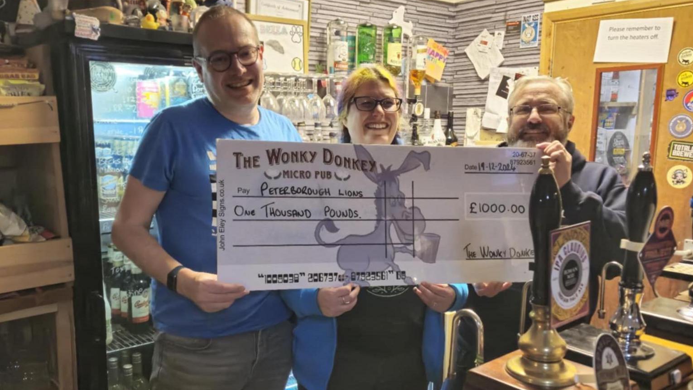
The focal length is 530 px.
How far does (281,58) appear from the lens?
3.17 m

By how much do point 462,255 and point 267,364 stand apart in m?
0.78

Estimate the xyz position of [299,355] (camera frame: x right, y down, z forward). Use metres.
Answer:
(-0.14, 0.49, 1.64)

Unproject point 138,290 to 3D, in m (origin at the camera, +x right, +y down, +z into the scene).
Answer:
(-1.00, 0.46, 2.58)

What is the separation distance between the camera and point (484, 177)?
1.29 metres

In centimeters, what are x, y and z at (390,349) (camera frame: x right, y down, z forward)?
(13, 46, 156)

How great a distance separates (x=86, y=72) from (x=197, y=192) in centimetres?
86

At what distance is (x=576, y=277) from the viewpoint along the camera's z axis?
3.21 ft

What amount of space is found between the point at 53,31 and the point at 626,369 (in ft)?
7.08

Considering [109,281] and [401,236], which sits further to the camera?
[109,281]

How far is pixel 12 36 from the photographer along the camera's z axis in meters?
2.24

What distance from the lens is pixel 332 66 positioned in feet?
10.9

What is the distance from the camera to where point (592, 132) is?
131 inches

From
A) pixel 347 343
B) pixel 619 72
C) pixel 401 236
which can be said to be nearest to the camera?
pixel 401 236

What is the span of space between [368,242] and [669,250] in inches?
25.5

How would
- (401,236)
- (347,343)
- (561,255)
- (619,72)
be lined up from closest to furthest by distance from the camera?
(561,255) → (401,236) → (347,343) → (619,72)

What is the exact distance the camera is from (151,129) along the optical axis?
1.60 meters

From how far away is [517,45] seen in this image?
372 cm

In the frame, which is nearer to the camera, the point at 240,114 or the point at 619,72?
the point at 240,114

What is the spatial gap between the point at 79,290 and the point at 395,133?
1.43m

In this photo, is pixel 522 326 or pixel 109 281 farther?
pixel 109 281

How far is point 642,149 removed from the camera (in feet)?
10.3

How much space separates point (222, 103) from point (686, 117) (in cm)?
264
